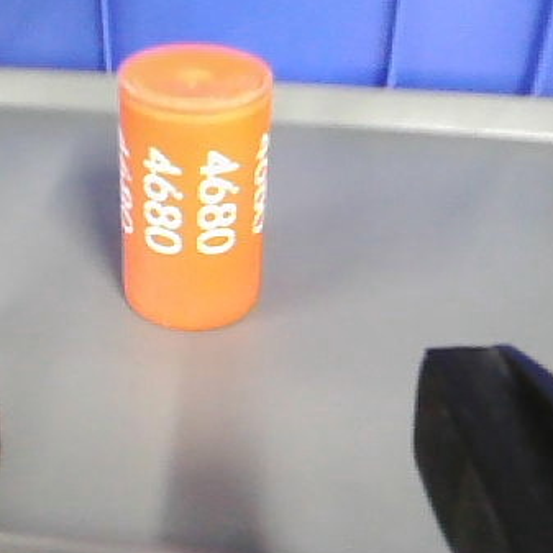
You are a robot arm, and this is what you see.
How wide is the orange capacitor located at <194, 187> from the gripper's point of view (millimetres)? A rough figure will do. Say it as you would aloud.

Forty-five millimetres

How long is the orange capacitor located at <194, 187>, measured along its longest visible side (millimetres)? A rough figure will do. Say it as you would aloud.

Ninety-one millimetres

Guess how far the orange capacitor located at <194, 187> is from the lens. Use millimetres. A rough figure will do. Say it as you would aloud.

Two hundred thirty-four millimetres

